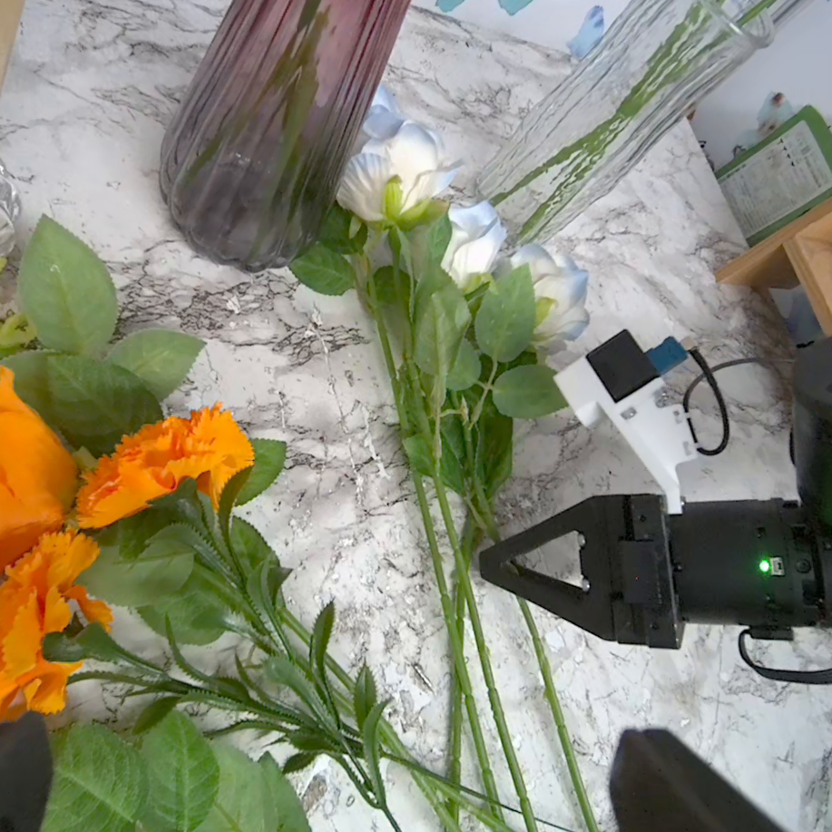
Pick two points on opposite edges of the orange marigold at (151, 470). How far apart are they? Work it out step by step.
True size ≈ 6.8 cm
Opposite edges: (81, 489), (251, 445)
Size in pixels = sqrt((251 - 81)^2 + (489 - 445)^2) = 176 px
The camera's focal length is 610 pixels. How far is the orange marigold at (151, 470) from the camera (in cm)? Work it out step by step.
Distance = focal length * true size / size in pixels = 610 * 6.8 / 176 = 23.6 cm
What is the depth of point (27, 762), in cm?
9.6
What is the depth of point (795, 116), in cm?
69.8
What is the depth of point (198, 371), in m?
0.337
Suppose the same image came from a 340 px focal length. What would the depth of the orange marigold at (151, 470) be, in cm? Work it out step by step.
Distance = focal length * true size / size in pixels = 340 * 6.8 / 176 = 13.1 cm
